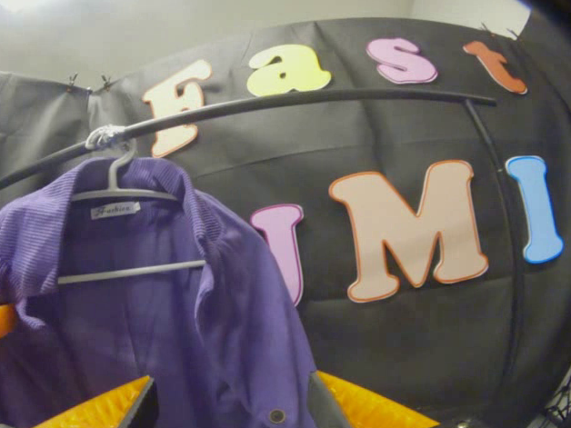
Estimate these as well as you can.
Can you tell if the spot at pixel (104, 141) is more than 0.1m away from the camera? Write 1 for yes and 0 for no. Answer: 1
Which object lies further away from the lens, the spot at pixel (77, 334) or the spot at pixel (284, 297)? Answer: The spot at pixel (284, 297)
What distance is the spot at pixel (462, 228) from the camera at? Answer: 0.570m
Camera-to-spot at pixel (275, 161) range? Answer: 0.670m
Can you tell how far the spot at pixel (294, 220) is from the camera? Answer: 0.629m
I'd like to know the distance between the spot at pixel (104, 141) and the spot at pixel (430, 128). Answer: 0.672m
